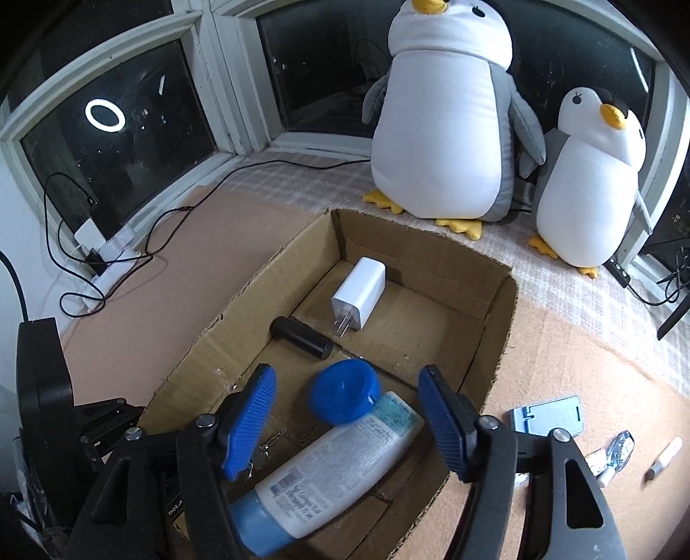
I'd like the distance from the camera to the black cylinder seen at (302, 338). In inches, please. -> 8
How far does the white charger seen at (358, 293) sit from the black cylinder seen at (302, 338)? In inches, please. -> 2
Distance from camera to the point at (454, 322): does it exceed 10 in? Reply YES or NO. -> NO
Find the distance between the blue round lid seen at (345, 396) and the camera. In inches, please. -> 7
Which of the lotion tube seen at (327, 465) or the cardboard box seen at (502, 309) is the shorter distance from the camera? -> lotion tube
Roughly how far is the blue round lid seen at (345, 396) from the point at (454, 322) in the actual scene? In inches, please. -> 4
